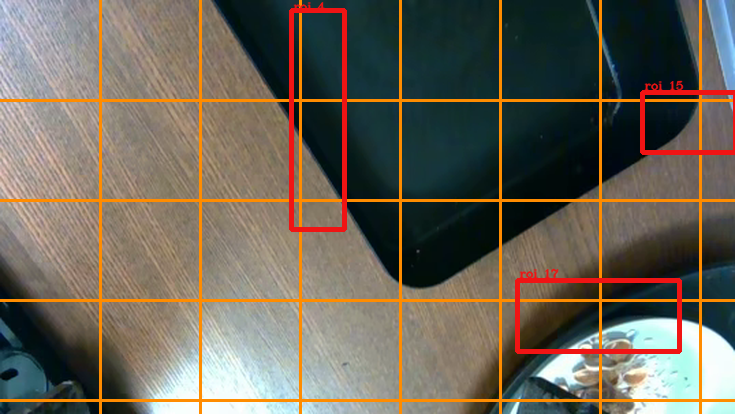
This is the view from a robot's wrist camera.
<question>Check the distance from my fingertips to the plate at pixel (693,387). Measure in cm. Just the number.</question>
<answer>38.8</answer>
